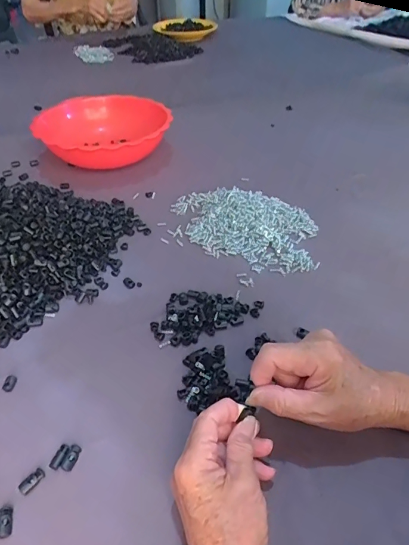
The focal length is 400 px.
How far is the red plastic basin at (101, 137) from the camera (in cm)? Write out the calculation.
Opposite edges: (30, 131), (172, 121)
Actual size: about 26.9 cm
Size in the image = sqrt((172 - 30)^2 + (131 - 121)^2) = 142 px
Depth = focal length * actual size / size in the image = 400 * 26.9 / 142 = 75.8 cm
